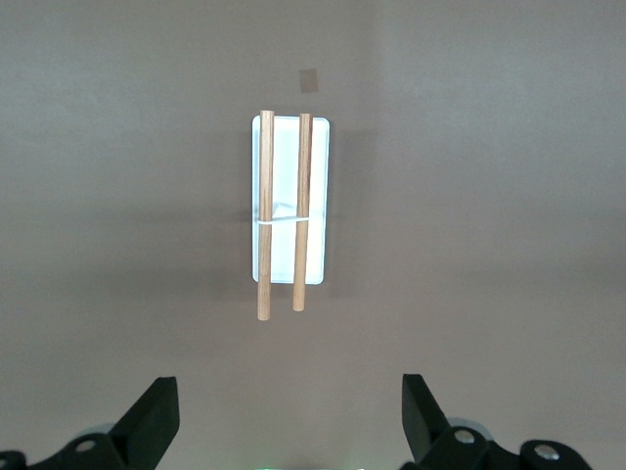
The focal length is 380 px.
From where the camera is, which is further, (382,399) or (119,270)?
(382,399)

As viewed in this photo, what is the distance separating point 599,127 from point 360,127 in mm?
337

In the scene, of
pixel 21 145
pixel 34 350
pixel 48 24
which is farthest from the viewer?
pixel 34 350

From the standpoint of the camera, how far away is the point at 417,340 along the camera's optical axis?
1.992 feet

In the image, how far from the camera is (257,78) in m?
0.510

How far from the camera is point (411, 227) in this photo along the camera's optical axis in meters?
0.562

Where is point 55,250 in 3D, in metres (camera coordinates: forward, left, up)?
(0.565, 0.392, -0.016)

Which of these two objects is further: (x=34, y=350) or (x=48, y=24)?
(x=34, y=350)

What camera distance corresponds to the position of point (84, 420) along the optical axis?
636 mm

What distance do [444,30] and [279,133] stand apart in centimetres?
25.7

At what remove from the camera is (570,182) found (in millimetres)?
548

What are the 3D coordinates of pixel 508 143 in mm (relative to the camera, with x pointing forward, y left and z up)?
(534, -272, 136)

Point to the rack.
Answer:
(283, 210)

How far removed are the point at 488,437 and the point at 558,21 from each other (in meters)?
0.652

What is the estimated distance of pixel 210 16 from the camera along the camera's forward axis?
491 millimetres

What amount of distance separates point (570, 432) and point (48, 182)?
93.3 centimetres

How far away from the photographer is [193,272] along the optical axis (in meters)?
0.576

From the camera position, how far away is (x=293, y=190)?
1.721 ft
